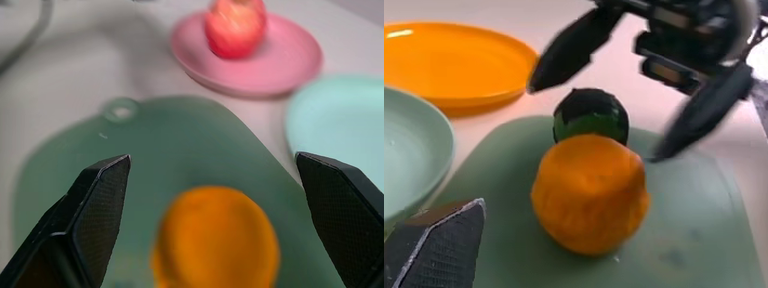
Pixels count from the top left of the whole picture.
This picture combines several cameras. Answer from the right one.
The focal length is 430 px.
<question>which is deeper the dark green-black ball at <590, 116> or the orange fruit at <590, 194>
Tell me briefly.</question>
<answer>The dark green-black ball lies farther out.</answer>
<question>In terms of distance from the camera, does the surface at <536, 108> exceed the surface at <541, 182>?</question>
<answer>Yes</answer>
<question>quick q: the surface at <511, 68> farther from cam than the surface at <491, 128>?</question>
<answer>Yes</answer>
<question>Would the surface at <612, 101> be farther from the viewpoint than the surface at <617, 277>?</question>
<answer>Yes</answer>
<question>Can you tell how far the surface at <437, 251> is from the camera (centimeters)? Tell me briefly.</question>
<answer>Depth: 7.5 cm.</answer>
